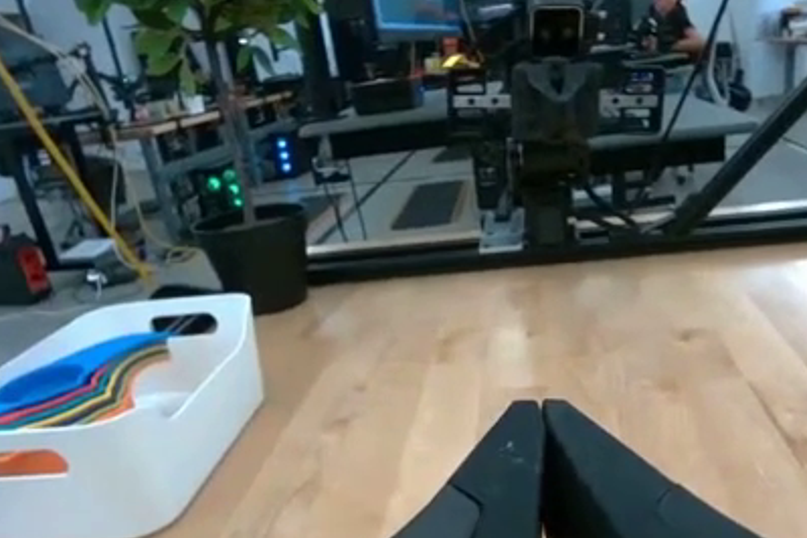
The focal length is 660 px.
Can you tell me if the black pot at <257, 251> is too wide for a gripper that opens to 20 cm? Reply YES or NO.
NO.

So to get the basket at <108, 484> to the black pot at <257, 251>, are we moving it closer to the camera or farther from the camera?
Farther.

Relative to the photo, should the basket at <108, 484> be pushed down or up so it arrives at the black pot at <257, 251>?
Up.

